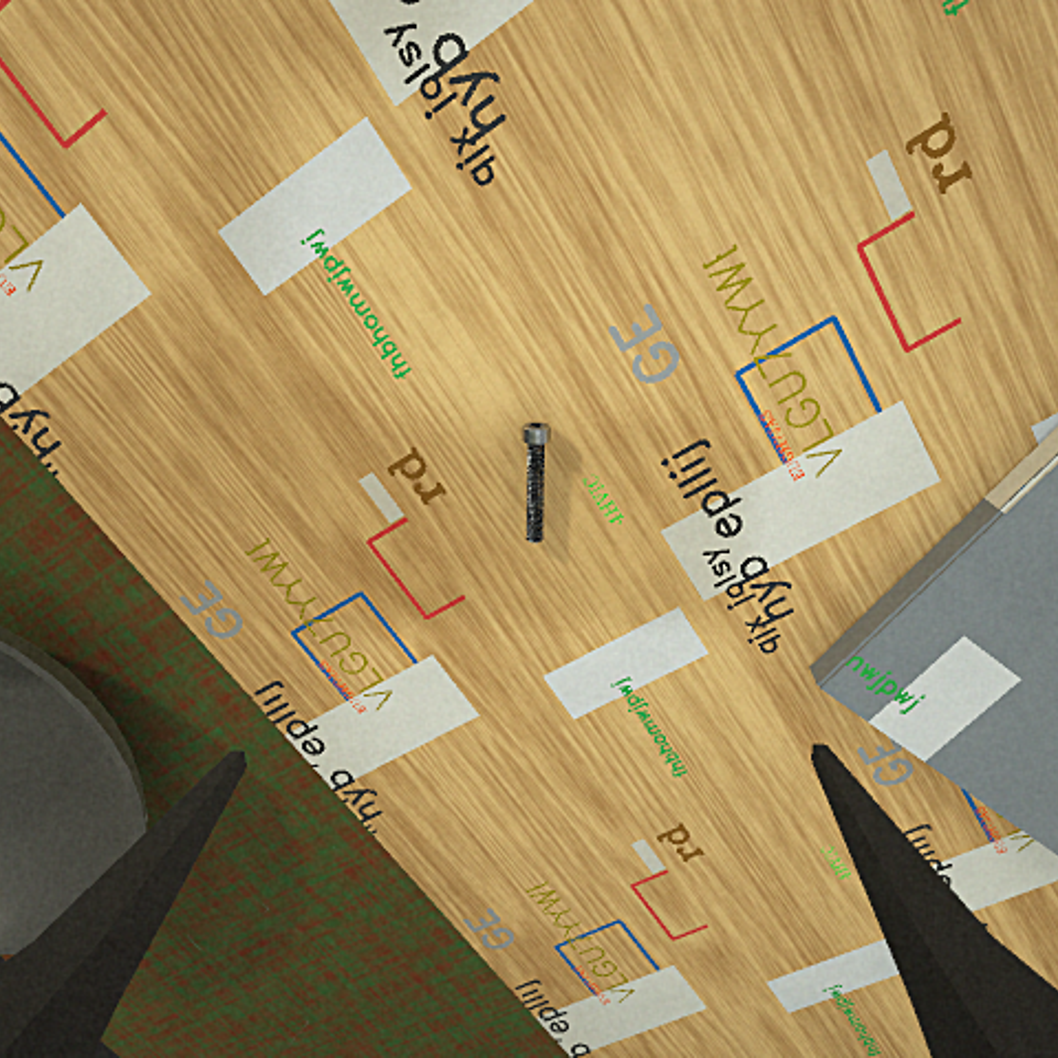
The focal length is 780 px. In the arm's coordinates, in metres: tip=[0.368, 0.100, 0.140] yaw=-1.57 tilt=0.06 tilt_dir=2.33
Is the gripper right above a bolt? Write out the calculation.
Bolt: pixel (534, 477)
Where the gripper would land: (553, 564)
Gap right in the image: about -0.004 m
Gap up in the image: about 0.029 m
Image right, in the arm's axes = (cos(yaw), sin(yaw)) = (cos(-1.57), sin(-1.57)) = (0.001, -1.000)
Image up, in the arm's axes = (-sin(yaw), cos(yaw)) = (1.000, 0.001)
Move = gap right * image right + gap up * image up = -0.004 * (0.001, -1.000) + 0.029 * (1.000, 0.001) = (0.029, 0.004) m
New position = tip + move = (0.368, 0.100) + (0.029, 0.004) = (0.397, 0.104) m
Distance to move = sqrt(0.029^2 + 0.004^2) = 0.029 m
Lined up (within 0.02 m)? 0.029 >= 0.02, so no
